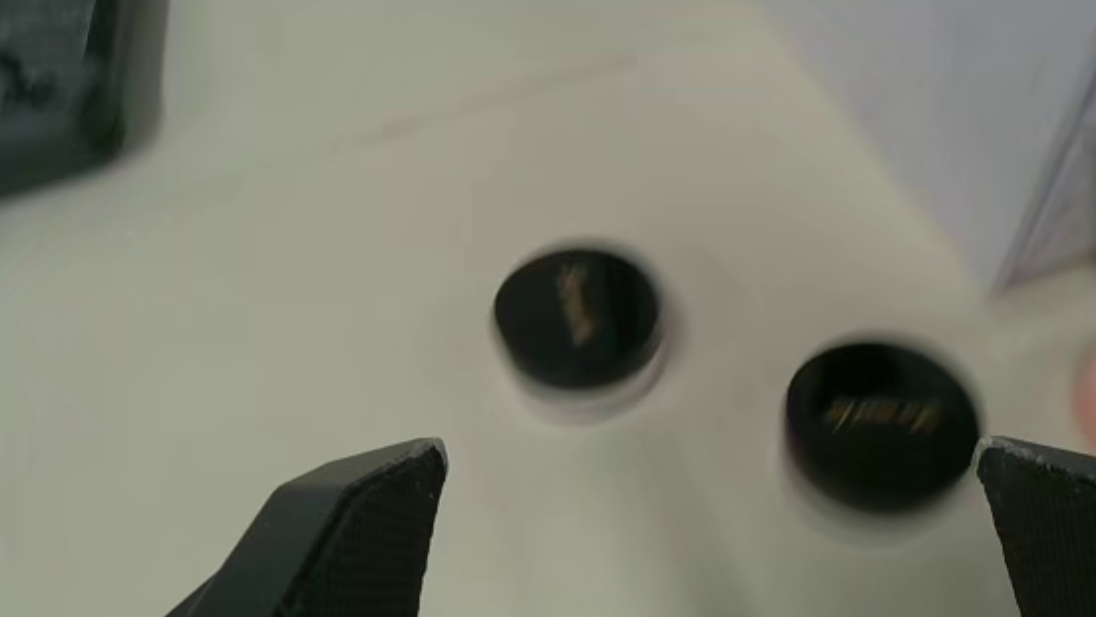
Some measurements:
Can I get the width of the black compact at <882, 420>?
Something like 2.0 in.
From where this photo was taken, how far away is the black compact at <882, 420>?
I'd estimate 8.2 in.
